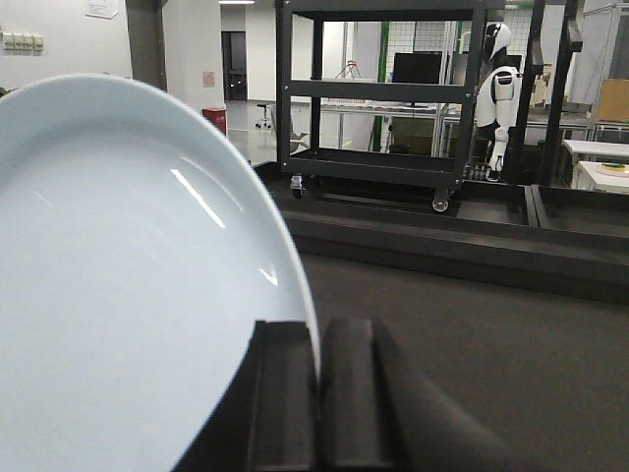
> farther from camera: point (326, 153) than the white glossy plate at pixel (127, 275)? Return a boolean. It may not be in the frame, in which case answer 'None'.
true
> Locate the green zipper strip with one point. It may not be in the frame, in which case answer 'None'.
None
